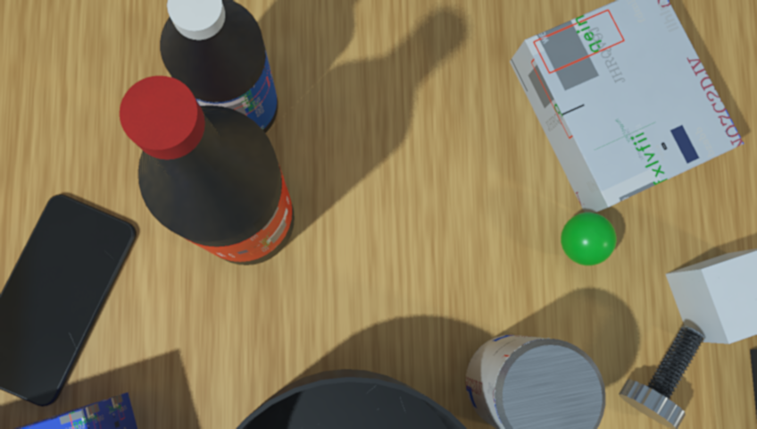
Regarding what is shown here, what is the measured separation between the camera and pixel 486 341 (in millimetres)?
574

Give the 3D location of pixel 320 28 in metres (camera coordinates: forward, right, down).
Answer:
(0.603, -0.049, -0.157)

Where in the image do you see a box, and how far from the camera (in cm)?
[623, 100], 55.9 cm

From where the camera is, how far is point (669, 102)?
0.561 metres

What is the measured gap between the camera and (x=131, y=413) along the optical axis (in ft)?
1.781

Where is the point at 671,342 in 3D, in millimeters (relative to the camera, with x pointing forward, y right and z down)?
(584, 240, 105)

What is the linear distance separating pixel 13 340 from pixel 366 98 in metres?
0.334

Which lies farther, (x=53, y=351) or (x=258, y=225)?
(x=53, y=351)

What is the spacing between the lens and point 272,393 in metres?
0.557

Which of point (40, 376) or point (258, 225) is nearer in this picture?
point (258, 225)

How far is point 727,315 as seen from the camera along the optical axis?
1.743 feet

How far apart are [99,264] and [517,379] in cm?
32.8

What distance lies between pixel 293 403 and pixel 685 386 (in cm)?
31.7

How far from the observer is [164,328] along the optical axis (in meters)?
0.559

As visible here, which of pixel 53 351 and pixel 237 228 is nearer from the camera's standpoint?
pixel 237 228

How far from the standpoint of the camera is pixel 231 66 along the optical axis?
0.441m

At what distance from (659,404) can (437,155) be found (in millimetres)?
256

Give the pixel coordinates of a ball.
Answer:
[588,239]

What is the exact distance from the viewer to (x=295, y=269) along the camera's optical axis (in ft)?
1.878
